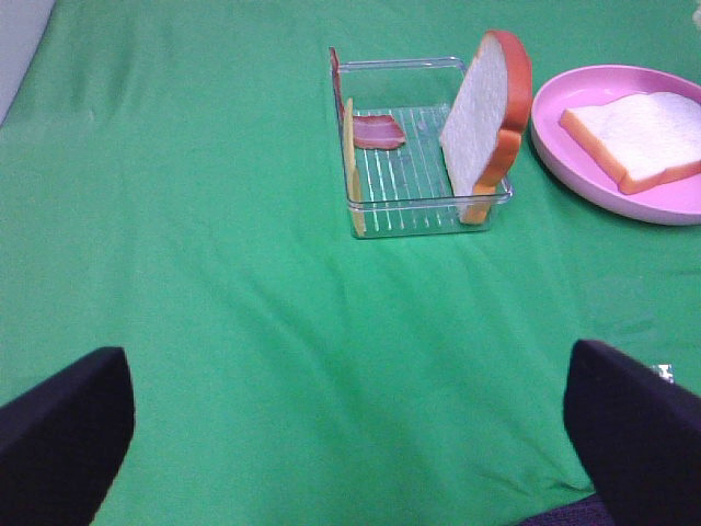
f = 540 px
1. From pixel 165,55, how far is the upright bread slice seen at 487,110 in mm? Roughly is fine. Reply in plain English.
Pixel 165,55 and the upright bread slice seen at 487,110 are 392 millimetres apart.
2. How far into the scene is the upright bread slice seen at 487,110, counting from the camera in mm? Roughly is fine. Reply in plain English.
Looking through the camera, the upright bread slice seen at 487,110 is about 418 millimetres away.
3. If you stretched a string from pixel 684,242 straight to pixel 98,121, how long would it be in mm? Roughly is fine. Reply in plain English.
The distance from pixel 684,242 to pixel 98,121 is 556 millimetres.
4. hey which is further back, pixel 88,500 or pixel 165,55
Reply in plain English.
Of pixel 88,500 and pixel 165,55, the more distant from the viewpoint is pixel 165,55.
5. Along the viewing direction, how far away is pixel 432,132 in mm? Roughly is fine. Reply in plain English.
The depth of pixel 432,132 is 547 millimetres.
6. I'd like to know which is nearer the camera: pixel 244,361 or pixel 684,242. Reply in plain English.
Checking pixel 244,361 against pixel 684,242, the one with less depth is pixel 244,361.
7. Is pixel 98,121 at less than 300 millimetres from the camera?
no
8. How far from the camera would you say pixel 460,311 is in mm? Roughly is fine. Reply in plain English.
Along the camera's viewing axis, pixel 460,311 is 416 millimetres out.
